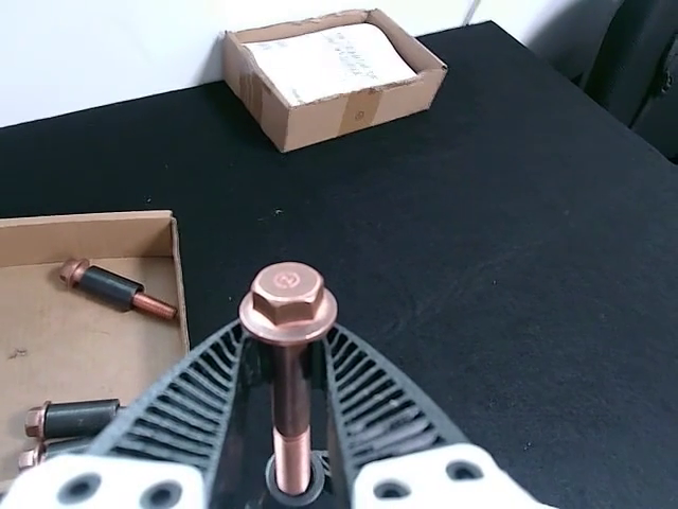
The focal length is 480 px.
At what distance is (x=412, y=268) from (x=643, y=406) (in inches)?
8.03

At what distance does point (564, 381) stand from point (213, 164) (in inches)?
14.04

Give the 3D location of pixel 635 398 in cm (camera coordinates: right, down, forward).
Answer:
(22.9, 11.2, 37.0)

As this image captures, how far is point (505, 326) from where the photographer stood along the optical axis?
39.2cm

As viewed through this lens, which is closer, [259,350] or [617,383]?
[259,350]

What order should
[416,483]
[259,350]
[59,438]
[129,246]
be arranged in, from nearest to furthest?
[416,483] < [259,350] < [59,438] < [129,246]

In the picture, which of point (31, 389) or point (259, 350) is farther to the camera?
point (31, 389)

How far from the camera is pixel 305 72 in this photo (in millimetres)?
485

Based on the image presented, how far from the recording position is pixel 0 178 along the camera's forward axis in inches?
16.06

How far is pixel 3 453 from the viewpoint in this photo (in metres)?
0.27

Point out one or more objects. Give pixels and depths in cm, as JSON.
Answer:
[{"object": "copper bolt", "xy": [287, 308], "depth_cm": 11.2}, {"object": "black table", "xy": [477, 266], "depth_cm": 42.5}]

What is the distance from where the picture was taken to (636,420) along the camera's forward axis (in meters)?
0.36

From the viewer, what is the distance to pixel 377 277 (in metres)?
0.40

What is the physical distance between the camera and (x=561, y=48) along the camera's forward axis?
2.911 ft

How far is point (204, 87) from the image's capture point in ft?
1.72

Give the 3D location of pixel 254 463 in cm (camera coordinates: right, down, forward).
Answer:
(-5.1, 12.9, 29.4)

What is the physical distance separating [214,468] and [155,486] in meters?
0.01

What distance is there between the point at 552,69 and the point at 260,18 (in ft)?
1.35
